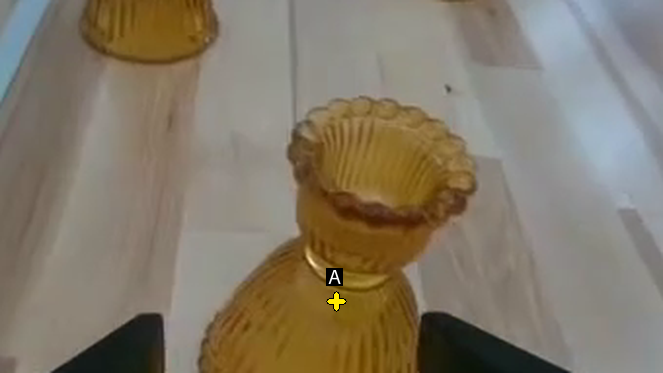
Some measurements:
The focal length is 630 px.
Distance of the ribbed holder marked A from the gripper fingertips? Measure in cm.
approximately 4.8 centimetres
